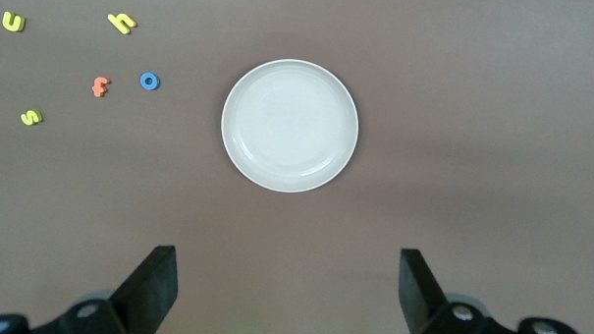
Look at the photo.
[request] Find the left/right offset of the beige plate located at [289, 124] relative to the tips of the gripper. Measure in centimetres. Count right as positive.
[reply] -2.6
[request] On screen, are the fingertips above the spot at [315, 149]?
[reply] no
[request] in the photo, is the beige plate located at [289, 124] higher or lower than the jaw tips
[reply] higher
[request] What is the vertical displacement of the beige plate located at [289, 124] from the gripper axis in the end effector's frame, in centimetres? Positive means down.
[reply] -0.4
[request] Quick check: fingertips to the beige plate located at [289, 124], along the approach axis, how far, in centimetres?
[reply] 40.9
